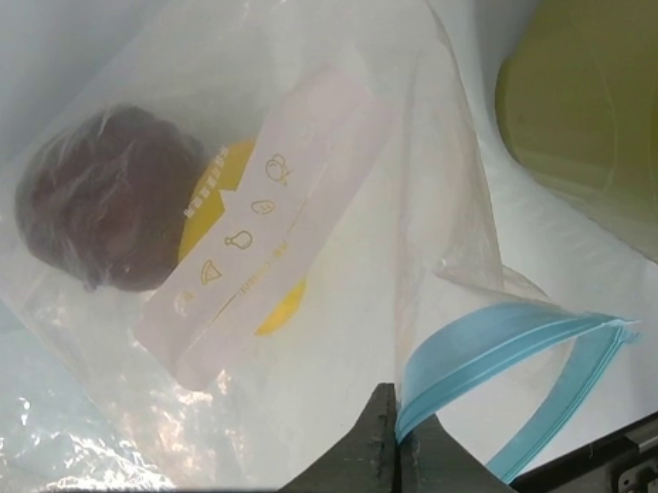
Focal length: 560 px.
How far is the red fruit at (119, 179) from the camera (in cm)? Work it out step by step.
Real size: about 9.2 cm
Opposite edges: (71, 275), (152, 114)
Apparent size = sqrt((152 - 71)^2 + (275 - 114)^2) = 180 px
Distance from the camera = focal length * real size / apparent size = 560 * 9.2 / 180 = 28.6 cm
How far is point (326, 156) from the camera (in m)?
0.33
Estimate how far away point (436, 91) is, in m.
0.34
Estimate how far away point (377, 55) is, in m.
0.32
